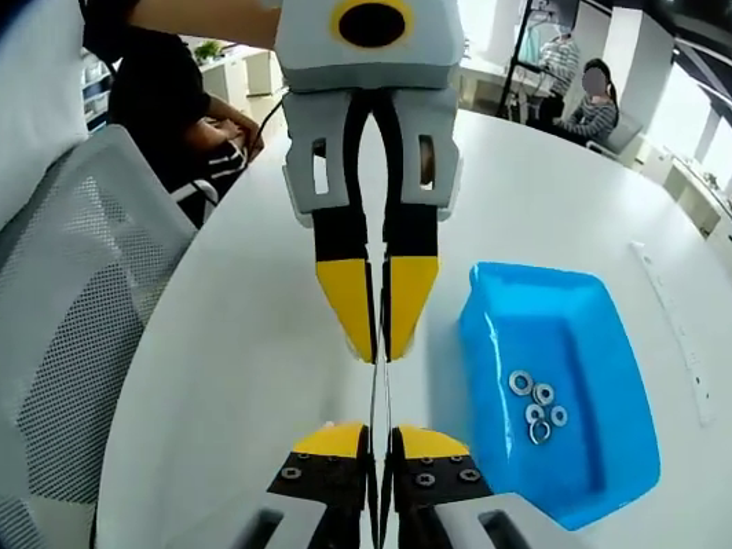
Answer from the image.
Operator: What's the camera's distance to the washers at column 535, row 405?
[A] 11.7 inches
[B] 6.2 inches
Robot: B
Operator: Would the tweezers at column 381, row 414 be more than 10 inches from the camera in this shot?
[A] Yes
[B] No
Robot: B
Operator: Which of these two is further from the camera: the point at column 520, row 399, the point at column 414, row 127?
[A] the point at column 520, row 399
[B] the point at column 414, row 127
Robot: A
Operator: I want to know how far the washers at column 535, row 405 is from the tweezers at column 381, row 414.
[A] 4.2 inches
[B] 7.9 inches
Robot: A
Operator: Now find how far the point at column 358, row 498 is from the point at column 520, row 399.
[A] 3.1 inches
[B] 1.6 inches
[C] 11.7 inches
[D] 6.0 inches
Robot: D
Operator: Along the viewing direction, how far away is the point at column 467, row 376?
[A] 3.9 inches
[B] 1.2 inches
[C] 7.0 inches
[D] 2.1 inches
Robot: C
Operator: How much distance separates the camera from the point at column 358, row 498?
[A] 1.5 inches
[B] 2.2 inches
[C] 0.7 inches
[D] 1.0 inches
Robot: B
